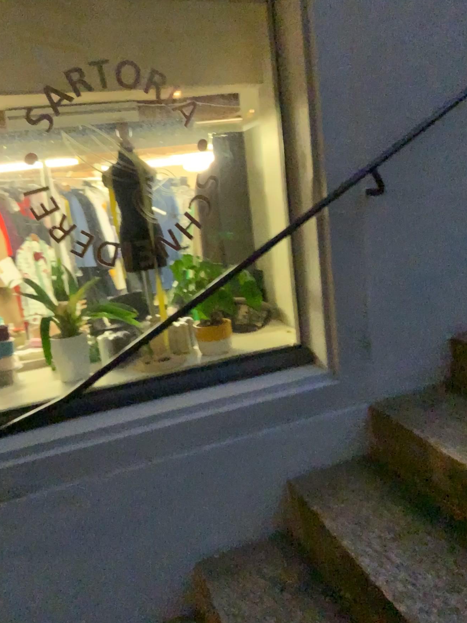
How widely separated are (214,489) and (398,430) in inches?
23.4

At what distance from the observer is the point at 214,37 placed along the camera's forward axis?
192 centimetres

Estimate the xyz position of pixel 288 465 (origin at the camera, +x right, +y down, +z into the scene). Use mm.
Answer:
(177, 490, 1819)

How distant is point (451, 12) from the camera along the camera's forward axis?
1.73 m

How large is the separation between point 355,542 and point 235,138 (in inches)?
73.4

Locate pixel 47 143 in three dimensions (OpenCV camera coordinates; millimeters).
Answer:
(-855, -770, 2573)

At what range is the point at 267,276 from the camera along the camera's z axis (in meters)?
2.33

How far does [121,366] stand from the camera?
195cm

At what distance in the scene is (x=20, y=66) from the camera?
176cm

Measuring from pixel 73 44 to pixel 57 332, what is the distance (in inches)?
36.2

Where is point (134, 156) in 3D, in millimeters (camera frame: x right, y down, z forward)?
(-316, -496, 1798)

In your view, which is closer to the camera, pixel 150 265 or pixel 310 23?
pixel 310 23

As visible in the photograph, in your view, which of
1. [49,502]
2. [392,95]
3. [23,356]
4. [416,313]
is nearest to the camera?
[49,502]

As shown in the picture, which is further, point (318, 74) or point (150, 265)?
point (150, 265)

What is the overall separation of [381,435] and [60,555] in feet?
3.42

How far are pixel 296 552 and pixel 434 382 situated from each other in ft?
2.41

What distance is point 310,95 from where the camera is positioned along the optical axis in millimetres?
1680

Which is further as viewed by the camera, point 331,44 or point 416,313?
point 416,313

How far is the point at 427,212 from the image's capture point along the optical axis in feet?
6.00

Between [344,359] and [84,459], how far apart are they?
0.86 meters

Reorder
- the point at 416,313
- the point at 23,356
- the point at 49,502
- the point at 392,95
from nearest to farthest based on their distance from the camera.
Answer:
the point at 49,502 < the point at 392,95 < the point at 416,313 < the point at 23,356

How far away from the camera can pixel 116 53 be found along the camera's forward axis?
1.83 metres

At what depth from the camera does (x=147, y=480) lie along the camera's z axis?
166cm
